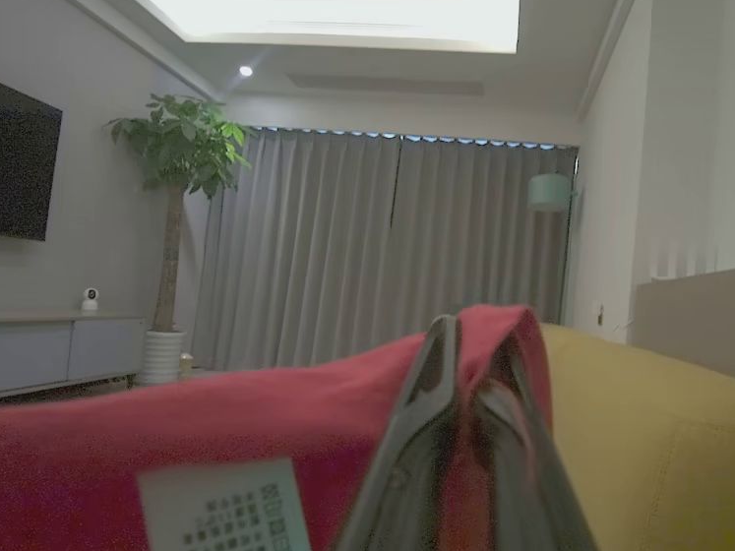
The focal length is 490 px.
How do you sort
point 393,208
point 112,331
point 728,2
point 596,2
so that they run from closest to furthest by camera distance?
point 728,2 → point 596,2 → point 112,331 → point 393,208

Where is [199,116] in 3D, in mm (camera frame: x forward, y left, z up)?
(3691, 1149, 1106)

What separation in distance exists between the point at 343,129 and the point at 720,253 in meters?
3.25

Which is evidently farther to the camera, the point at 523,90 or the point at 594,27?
the point at 523,90

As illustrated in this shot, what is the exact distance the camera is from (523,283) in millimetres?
3722

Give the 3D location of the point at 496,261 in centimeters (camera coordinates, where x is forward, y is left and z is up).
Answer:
(379.9, -102.9, 11.6)

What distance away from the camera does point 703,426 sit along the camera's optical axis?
491 millimetres

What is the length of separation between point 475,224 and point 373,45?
1.50 m

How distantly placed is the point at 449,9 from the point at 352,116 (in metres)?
1.39

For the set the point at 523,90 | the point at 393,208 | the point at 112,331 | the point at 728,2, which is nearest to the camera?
the point at 728,2

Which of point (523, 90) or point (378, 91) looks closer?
point (523, 90)

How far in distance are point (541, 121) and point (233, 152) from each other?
7.860 feet

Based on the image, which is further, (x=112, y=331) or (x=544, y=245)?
(x=544, y=245)

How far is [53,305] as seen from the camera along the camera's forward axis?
311.2 centimetres

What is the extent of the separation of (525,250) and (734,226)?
228.5 cm

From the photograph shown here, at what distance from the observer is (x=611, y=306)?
6.523ft

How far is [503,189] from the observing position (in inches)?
151.26

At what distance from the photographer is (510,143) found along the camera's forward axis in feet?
12.62

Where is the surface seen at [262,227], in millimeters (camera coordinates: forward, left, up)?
(4342, 862, 397)

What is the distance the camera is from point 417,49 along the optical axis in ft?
10.96

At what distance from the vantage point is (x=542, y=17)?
270.8cm

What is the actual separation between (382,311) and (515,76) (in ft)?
6.77

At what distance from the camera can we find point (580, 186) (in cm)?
337.0
